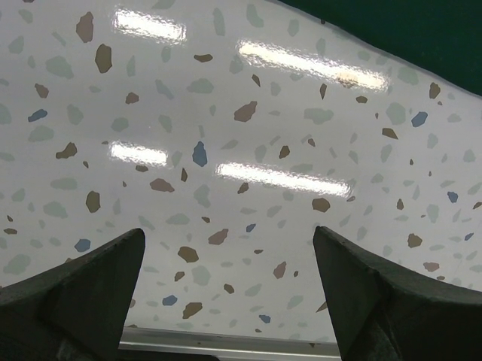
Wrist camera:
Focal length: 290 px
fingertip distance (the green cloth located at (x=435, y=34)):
23.5 cm
